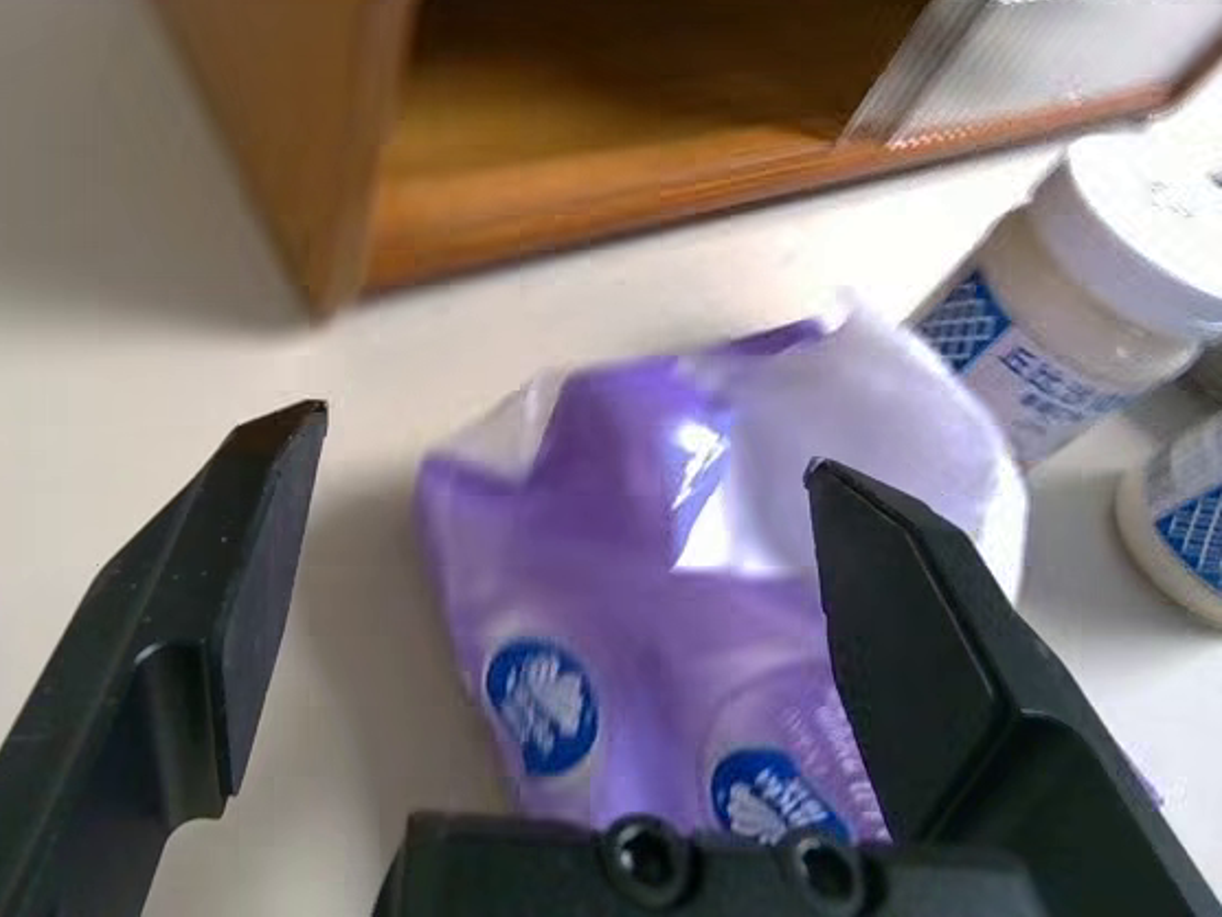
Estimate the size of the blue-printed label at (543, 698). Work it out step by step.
True span ≈ 2.3 cm
Opposite edges: (513, 641), (579, 764)
Apparent span = √((579 - 513)² + (764 - 641)²) = 140 px
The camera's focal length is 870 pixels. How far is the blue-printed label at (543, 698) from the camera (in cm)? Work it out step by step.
Depth = focal length · true span / apparent span = 870 · 2.3 / 140 = 14.3 cm
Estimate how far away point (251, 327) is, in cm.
20.8
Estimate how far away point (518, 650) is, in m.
0.148
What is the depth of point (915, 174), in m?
0.330
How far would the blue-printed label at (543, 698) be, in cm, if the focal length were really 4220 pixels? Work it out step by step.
Depth = focal length · true span / apparent span = 4220 · 2.3 / 140 = 69.3 cm
